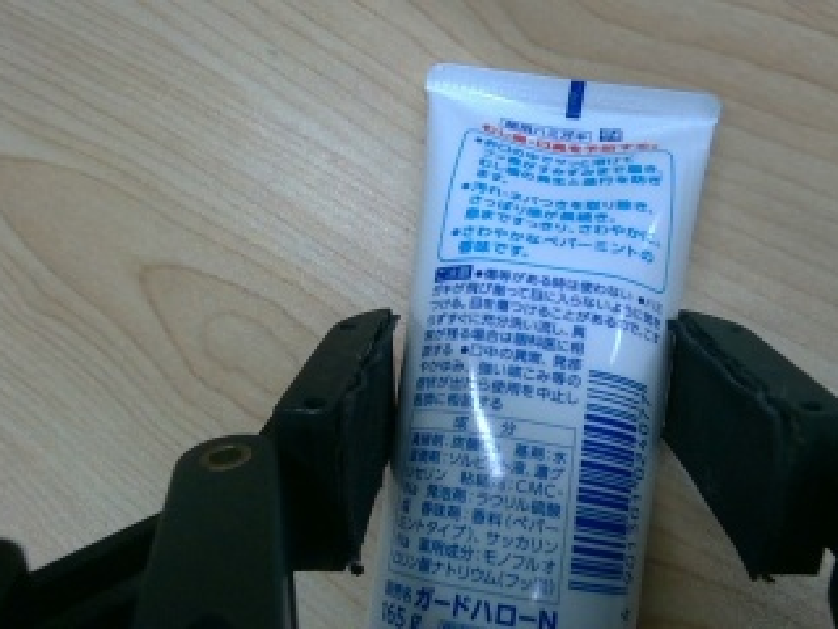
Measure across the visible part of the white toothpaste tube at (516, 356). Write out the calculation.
Physical size ≈ 3.9 cm
Endpoints: (408, 345), (668, 373)
Size in pixels = √((668 − 408)² + (373 − 345)²) = 262 px
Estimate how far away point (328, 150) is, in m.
0.129
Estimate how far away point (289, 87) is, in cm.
13.3
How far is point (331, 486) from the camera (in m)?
0.067
